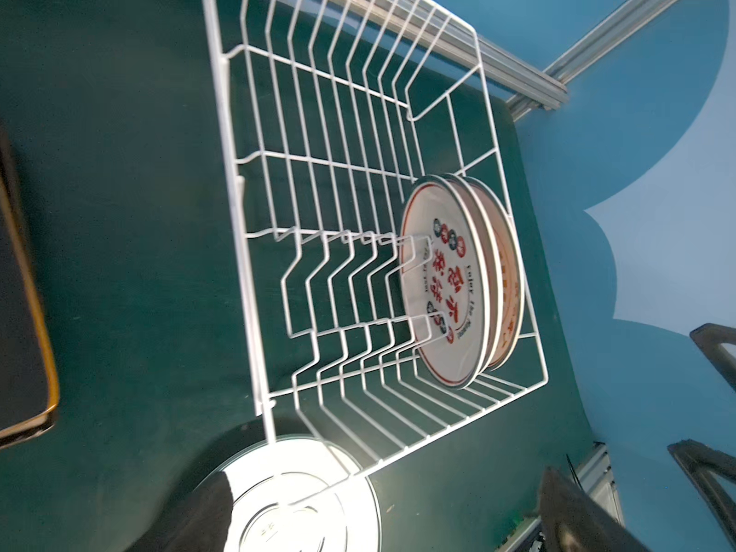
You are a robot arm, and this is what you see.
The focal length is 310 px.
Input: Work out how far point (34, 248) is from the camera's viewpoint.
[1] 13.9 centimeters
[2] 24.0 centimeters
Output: 2
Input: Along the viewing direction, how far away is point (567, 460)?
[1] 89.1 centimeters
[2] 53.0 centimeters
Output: 2
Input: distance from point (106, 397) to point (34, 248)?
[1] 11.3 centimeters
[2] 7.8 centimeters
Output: 1
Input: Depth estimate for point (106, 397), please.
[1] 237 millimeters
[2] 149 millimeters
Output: 1
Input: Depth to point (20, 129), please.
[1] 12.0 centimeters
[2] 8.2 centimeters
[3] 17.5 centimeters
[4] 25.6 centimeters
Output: 4
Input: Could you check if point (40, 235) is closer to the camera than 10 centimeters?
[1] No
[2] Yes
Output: 1
